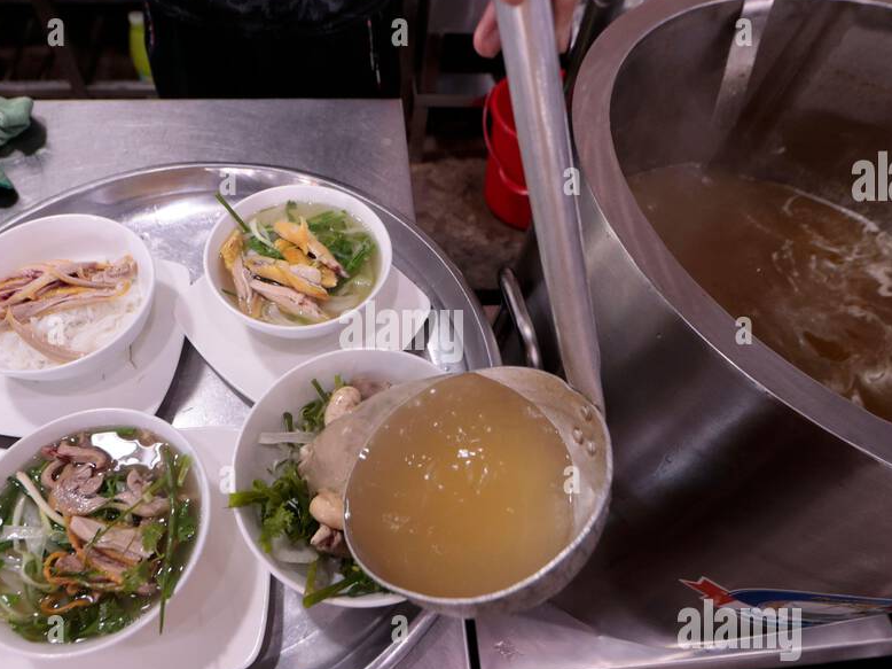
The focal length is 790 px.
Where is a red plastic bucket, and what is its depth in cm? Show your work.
Pixel: (505, 161)
Opposite edges: (495, 85), (516, 228)
Span in pixels = sqrt((516 - 495)**2 + (228 - 85)**2) = 145 px
Actual span ~ 20.3 cm
Depth = focal length * actual span / span in pixels = 790 * 20.3 / 145 = 110.6 cm
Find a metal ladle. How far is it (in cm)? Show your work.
Pixel: (580, 457)
Opposite edges: (306, 457), (608, 496)
Span in pixels = sqrt((608 - 306)**2 + (496 - 457)**2) = 305 px
Actual span ~ 16.1 cm
Depth = focal length * actual span / span in pixels = 790 * 16.1 / 305 = 41.7 cm
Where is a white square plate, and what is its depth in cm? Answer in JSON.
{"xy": [167, 655], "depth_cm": 47.7}
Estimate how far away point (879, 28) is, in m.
0.527
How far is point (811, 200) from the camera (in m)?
0.625
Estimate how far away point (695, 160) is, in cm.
60.1
